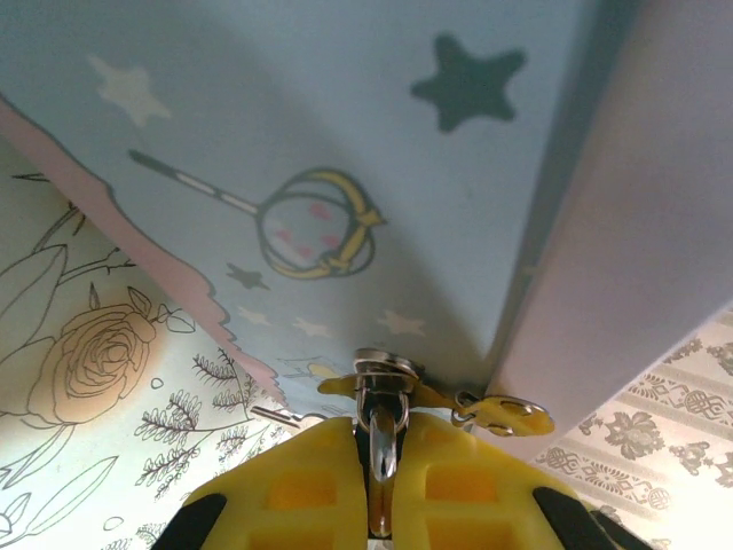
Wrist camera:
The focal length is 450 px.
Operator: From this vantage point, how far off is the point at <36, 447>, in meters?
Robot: I'd say 0.083 m.
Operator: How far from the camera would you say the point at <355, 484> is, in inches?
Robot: 2.6 in.
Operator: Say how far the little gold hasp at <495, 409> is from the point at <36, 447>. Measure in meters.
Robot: ~0.086 m
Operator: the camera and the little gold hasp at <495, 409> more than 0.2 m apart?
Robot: No
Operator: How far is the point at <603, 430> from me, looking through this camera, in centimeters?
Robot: About 61.2 cm.
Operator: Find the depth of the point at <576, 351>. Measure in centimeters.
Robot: The point at <576, 351> sits about 6.0 cm away.
